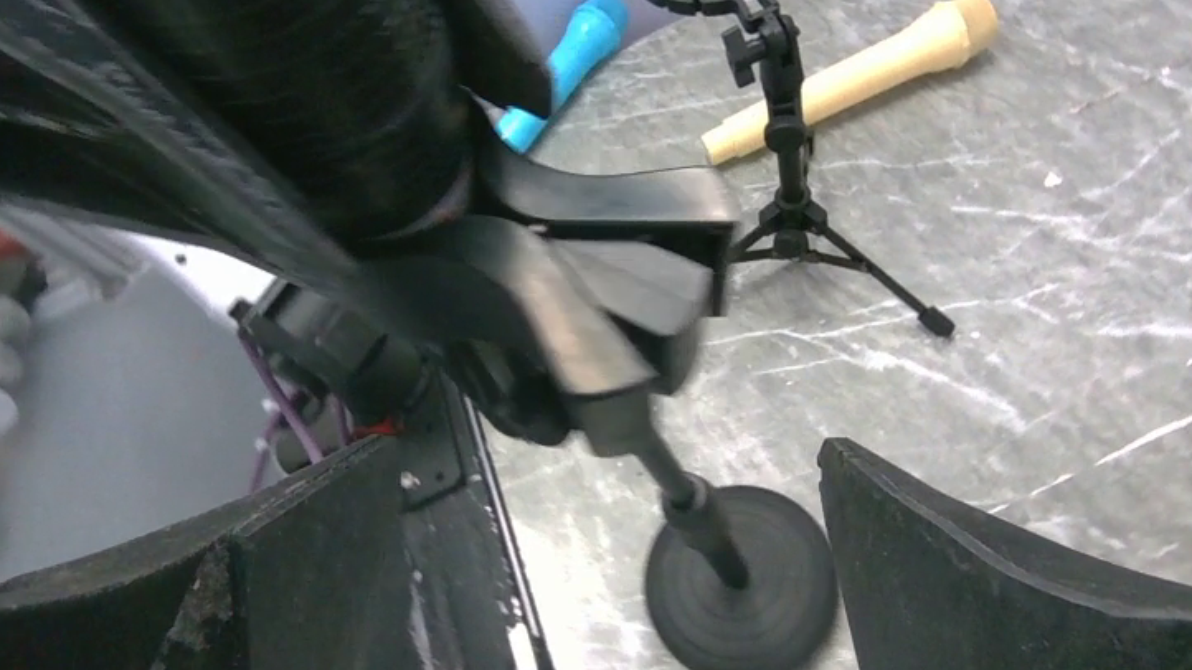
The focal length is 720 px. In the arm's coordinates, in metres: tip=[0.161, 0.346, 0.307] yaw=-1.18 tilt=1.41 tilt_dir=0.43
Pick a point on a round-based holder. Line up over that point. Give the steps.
Round-based holder: at (745, 637)
Spot straight below the gripper: (606, 452)
Offset right in the image: about -0.006 m (as if seen from straight overhead; perspective puts the point's pixel right of the landing spot)
Offset up in the image: about 0.010 m (as if seen from straight overhead; perspective puts the point's pixel below the landing spot)
Image right, in the arm's axes = (cos(yaw), sin(yaw)) = (cos(-1.18), sin(-1.18)) = (0.381, -0.925)
Image up, in the arm's axes = (-sin(yaw), cos(yaw)) = (0.925, 0.381)
Move = offset right * image right + offset up * image up = -0.006 * (0.381, -0.925) + 0.010 * (0.925, 0.381) = (0.007, 0.009) m
New position = tip + move = (0.161, 0.346) + (0.007, 0.009) = (0.168, 0.355) m
Length of the move = sqrt(0.007^2 + 0.009^2) = 0.011 m
Lined up already (within 0.02 m)? 0.011 < 0.02, so yes
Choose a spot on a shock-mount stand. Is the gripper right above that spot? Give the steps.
Shock-mount stand: at (793, 218)
Spot straight below the gripper: (606, 452)
Offset right in the image: about 0.050 m
Offset up in the image: about 0.249 m
Image right, in the arm's axes = (cos(yaw), sin(yaw)) = (cos(-1.18), sin(-1.18)) = (0.381, -0.925)
Image up, in the arm's axes = (-sin(yaw), cos(yaw)) = (0.925, 0.381)
Move = offset right * image right + offset up * image up = 0.050 * (0.381, -0.925) + 0.249 * (0.925, 0.381) = (0.249, 0.049) m
New position = tip + move = (0.161, 0.346) + (0.249, 0.049) = (0.410, 0.395) m
Length of the move = sqrt(0.249^2 + 0.049^2) = 0.254 m
Lined up (within 0.02 m)? 0.254 >= 0.02, so no
